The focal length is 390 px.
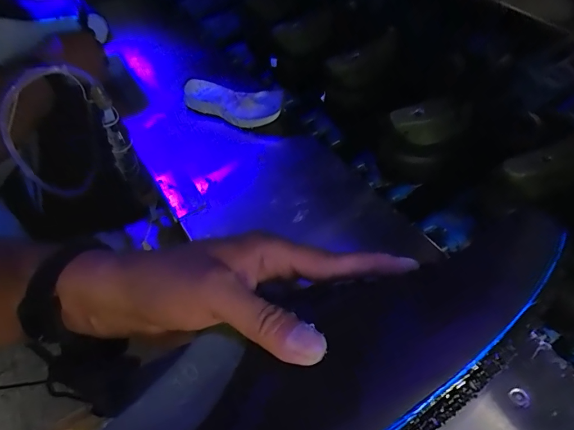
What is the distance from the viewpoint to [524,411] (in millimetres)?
360

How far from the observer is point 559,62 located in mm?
699

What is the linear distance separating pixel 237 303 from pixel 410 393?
0.088m

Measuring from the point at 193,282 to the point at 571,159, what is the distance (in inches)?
16.59

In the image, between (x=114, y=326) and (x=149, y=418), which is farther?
(x=114, y=326)

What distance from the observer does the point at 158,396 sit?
202mm

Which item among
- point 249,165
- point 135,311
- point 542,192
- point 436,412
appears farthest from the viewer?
point 249,165

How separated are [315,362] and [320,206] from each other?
35.0 centimetres

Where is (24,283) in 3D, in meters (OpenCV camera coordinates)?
(-0.172, 0.045, 0.256)

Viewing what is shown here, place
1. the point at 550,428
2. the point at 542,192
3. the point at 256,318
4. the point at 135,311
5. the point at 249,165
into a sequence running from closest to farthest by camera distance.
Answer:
1. the point at 256,318
2. the point at 135,311
3. the point at 550,428
4. the point at 542,192
5. the point at 249,165

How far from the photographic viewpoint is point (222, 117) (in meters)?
0.623

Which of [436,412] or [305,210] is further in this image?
[305,210]

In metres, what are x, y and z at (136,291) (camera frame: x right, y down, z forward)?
(-0.084, 0.043, 0.219)

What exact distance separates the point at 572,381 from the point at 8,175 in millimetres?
781

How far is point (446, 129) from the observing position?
0.503m

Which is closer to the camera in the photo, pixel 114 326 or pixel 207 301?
pixel 207 301

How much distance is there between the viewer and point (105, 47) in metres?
0.811

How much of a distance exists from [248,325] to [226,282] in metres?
0.024

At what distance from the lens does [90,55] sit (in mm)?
717

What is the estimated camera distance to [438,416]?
16.2cm

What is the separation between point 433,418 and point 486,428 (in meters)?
0.248

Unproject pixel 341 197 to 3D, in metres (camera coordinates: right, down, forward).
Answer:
(0.074, -0.024, 0.534)

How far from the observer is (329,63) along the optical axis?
578mm
